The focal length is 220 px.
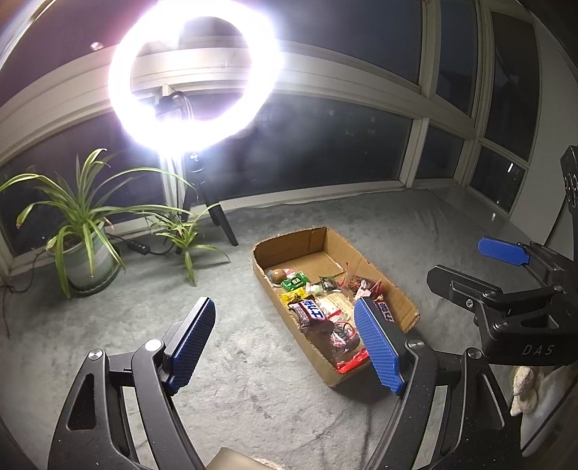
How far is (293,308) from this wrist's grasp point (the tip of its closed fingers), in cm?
18.2

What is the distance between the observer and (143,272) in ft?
1.26

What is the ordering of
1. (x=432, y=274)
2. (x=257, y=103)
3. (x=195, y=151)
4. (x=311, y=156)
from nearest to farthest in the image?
(x=432, y=274) < (x=257, y=103) < (x=195, y=151) < (x=311, y=156)

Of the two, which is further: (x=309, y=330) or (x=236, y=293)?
(x=236, y=293)

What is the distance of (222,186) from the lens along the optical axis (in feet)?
1.86

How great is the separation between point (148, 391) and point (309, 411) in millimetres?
254

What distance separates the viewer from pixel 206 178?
381 millimetres

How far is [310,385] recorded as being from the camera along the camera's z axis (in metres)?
0.25

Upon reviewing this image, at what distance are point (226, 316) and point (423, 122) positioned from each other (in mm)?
952

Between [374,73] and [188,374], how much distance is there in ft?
2.61

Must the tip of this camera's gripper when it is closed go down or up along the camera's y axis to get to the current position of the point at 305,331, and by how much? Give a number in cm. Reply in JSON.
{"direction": "down", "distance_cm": 7.5}

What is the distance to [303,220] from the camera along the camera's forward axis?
57.8 cm

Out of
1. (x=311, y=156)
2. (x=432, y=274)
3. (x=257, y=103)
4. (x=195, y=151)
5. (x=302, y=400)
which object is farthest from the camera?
(x=311, y=156)

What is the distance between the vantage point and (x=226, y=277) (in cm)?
40.3

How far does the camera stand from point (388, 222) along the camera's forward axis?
0.61 metres

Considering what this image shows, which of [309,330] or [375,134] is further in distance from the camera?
[375,134]

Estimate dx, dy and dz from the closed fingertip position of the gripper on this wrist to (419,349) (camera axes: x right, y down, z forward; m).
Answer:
(0.053, 0.009, -0.061)

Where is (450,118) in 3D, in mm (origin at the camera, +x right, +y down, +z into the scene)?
(778, -575, 717)

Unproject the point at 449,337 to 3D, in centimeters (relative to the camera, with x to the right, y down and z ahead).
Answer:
(30.7, 18.2, 30.3)

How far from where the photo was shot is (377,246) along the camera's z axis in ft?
1.68

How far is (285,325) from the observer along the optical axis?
0.33m

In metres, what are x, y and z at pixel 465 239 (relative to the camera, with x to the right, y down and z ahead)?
(0.611, 0.000, 0.575)

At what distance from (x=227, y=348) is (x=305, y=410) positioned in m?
0.14

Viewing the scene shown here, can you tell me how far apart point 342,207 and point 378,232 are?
0.14m

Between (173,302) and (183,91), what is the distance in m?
0.41

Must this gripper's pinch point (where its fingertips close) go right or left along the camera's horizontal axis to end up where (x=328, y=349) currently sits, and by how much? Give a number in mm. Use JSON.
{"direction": "right", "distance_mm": 52}

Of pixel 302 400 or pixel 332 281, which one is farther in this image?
pixel 332 281
